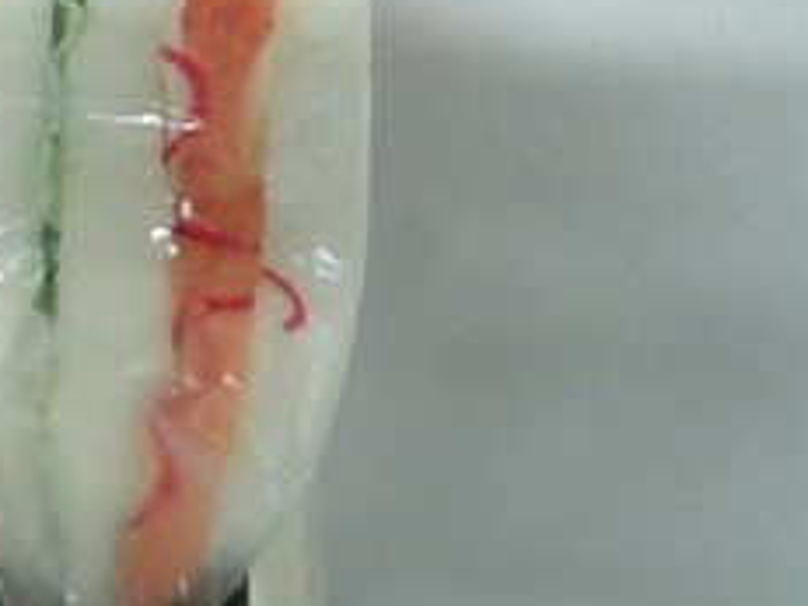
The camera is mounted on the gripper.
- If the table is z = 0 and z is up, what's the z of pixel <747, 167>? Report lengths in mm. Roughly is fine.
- About 0 millimetres.
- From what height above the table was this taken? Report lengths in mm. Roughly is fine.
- About 256 millimetres.
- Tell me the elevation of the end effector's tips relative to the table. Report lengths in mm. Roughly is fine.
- About 111 millimetres.
